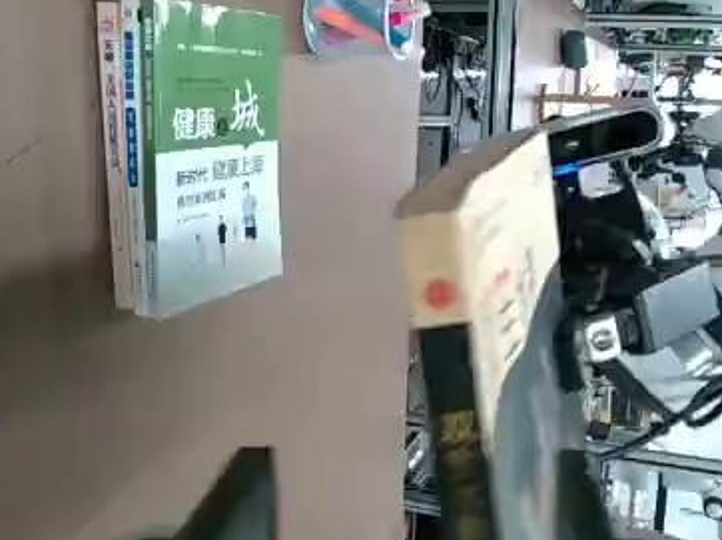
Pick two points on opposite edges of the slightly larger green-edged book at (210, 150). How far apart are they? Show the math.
Real size: about 23.6 cm
Endpoints: (210, 4), (210, 299)
Apparent size = 299 - 4 = 295 px
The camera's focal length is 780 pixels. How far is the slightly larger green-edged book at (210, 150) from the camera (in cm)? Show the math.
Depth = focal length * real size / apparent size = 780 * 23.6 / 295 = 62.4 cm
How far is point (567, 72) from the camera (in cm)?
248.1
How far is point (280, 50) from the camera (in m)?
0.70
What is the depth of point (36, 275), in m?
0.52
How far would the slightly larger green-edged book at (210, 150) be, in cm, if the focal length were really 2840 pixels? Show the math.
Depth = focal length * real size / apparent size = 2840 * 23.6 / 295 = 227.2 cm
